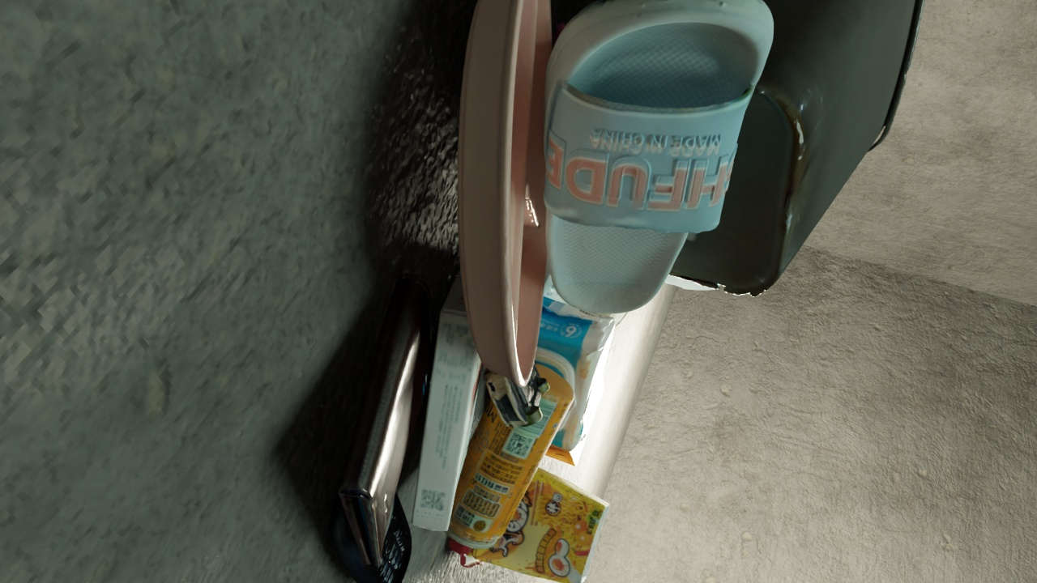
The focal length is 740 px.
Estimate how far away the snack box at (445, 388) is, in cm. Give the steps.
Opposite edges: (460, 278), (425, 529)
True size ~ 16.4 cm
Size in the image = sqrt((460 - 425)**2 + (529 - 278)**2) = 253 px
Distance = focal length * true size / size in the image = 740 * 16.4 / 253 = 48.0 cm
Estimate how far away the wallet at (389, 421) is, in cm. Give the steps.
Opposite edges: (421, 279), (356, 545)
True size ~ 14.0 cm
Size in the image = sqrt((421 - 356)**2 + (545 - 279)**2) = 274 px
Distance = focal length * true size / size in the image = 740 * 14.0 / 274 = 37.8 cm
